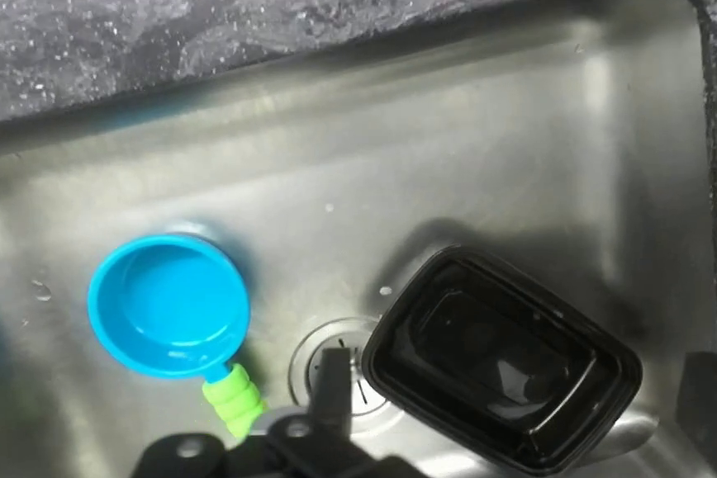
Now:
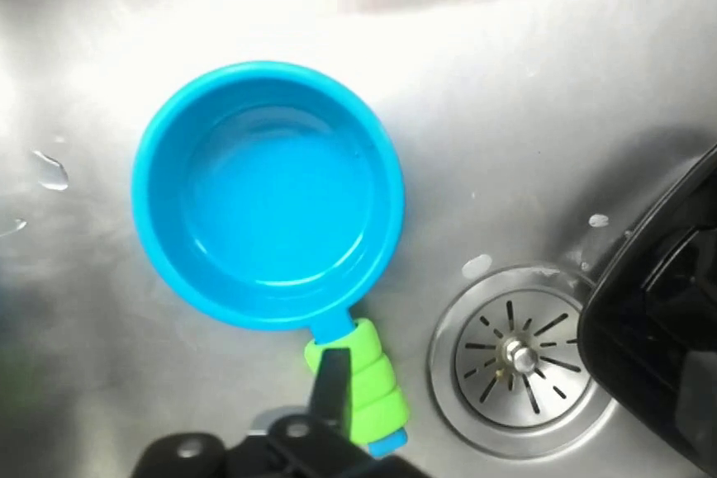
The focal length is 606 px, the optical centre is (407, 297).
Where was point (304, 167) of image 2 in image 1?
[193, 277]
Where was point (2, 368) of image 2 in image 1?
[24, 405]
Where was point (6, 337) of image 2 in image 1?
[24, 387]
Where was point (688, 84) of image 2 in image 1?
[430, 207]
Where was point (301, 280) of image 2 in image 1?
[200, 342]
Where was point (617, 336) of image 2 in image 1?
[404, 359]
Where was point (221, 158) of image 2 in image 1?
[142, 276]
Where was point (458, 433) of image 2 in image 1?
hidden
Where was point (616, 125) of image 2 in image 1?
[388, 234]
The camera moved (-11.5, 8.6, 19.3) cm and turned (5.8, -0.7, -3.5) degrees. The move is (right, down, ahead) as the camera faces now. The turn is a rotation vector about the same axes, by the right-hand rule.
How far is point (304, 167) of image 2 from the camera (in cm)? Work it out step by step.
Same point in image 1: (193, 277)
Lens distortion: small
Corrected for the turn = (193, 277) rotated by (-5.8, 0.7, 3.5) degrees = (201, 326)
Parallax in y = 326 - 167 = 159 px
Pixels from centre = 326 - 297 = 29 px
Depth = (focal length * move down - pixels from centre * move ahead) / parallax = (606 * 8.6 - 29 * 19.3) / 159 = (5211.6 - 559.7) / 159 = 4651.9 / 159 = 29.3 cm
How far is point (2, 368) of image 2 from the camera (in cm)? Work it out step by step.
Same point in image 1: (24, 405)
Lens distortion: small
Corrected for the turn = (24, 405) rotated by (-5.8, 0.7, 3.5) degrees = (18, 445)
Parallax in y = 445 - 368 = 77 px
Pixels from centre = 445 - 297 = 148 px
Depth = (focal length * move down - pixels from centre * move ahead) / parallax = (606 * 8.6 - 148 * 19.3) / 77 = (5211.6 - 2856.4) / 77 = 2355.2 / 77 = 30.6 cm
